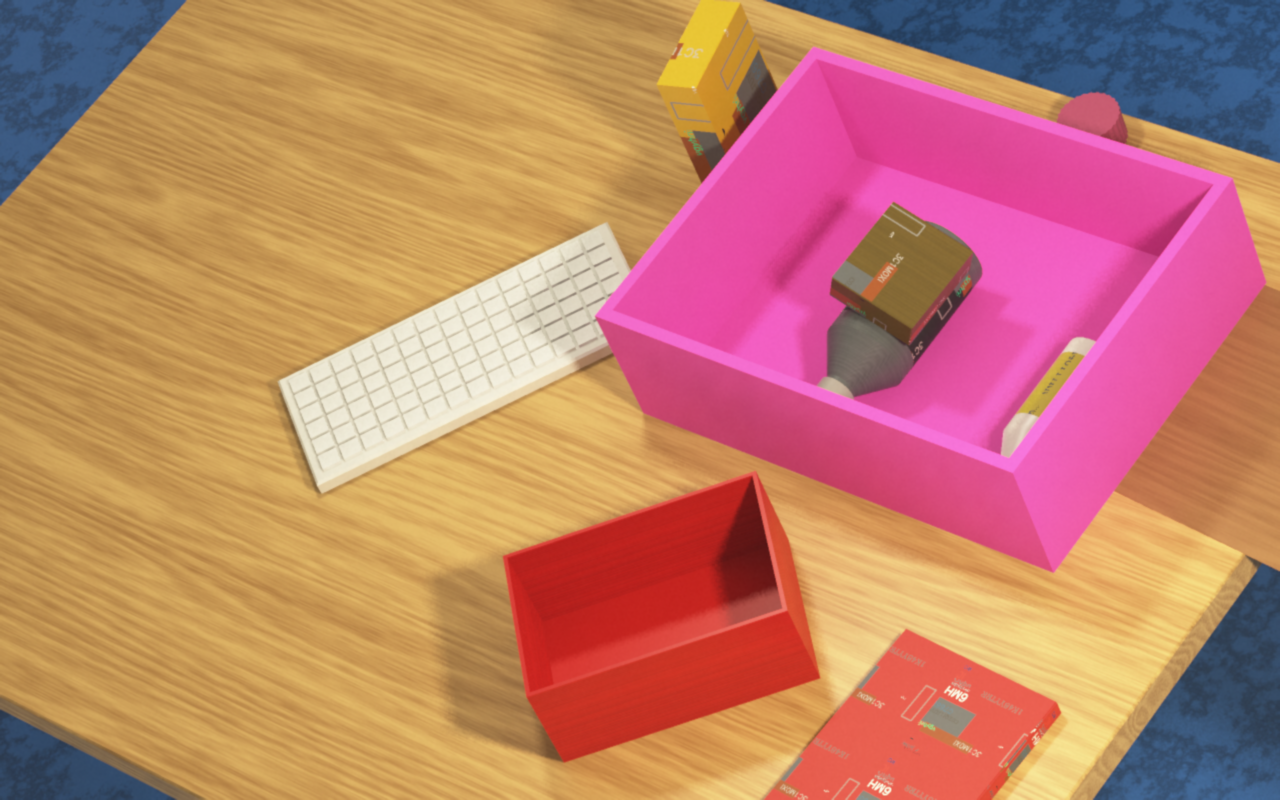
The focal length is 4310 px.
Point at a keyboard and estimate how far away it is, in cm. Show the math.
Position in the image: (455, 359)
Edge pixels: (299, 437), (622, 281)
Size in pixels = sqrt((622 - 299)^2 + (437 - 281)^2) = 359 px
Actual size ≈ 29.1 cm
Depth = focal length * actual size / size in pixels = 4310 * 29.1 / 359 = 349.4 cm
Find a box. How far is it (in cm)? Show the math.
Position in the image: (901, 273)
Edge pixels: (865, 317), (936, 228)
Size in pixels = sqrt((936 - 865)^2 + (317 - 228)^2) = 114 px
Actual size ≈ 9.0 cm
Depth = focal length * actual size / size in pixels = 4310 * 9.0 / 114 = 340.3 cm
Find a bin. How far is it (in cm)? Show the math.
Position in the image: (659, 617)
Edge pixels: (521, 663), (795, 571)
Size in pixels = sqrt((795 - 521)^2 + (663 - 571)^2) = 289 px
Actual size ≈ 21.4 cm
Depth = focal length * actual size / size in pixels = 4310 * 21.4 / 289 = 319.1 cm
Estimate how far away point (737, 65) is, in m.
3.433
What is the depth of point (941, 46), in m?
4.692
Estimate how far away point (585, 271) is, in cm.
350.6
